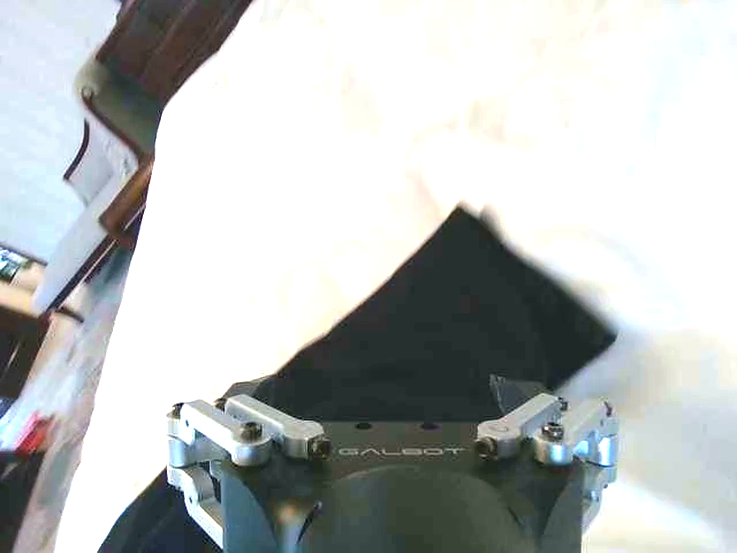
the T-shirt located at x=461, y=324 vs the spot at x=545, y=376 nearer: the spot at x=545, y=376
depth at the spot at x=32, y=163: 340.6 cm
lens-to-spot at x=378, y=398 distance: 31.4 cm
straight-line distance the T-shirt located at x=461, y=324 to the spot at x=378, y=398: 7.7 cm
